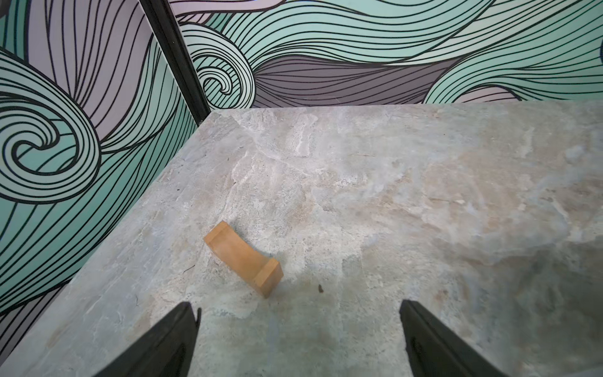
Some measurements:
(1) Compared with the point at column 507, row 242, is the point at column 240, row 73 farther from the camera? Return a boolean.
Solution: True
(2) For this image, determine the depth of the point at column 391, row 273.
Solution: ~18.1cm
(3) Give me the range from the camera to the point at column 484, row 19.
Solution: ~31.1cm
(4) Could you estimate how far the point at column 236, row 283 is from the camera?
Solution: ~18.9cm
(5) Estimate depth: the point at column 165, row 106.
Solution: ~38.0cm
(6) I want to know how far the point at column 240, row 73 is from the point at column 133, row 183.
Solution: ~25.8cm
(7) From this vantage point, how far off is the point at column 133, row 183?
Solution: ~32.6cm
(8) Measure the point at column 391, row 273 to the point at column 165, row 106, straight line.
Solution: ~43.0cm
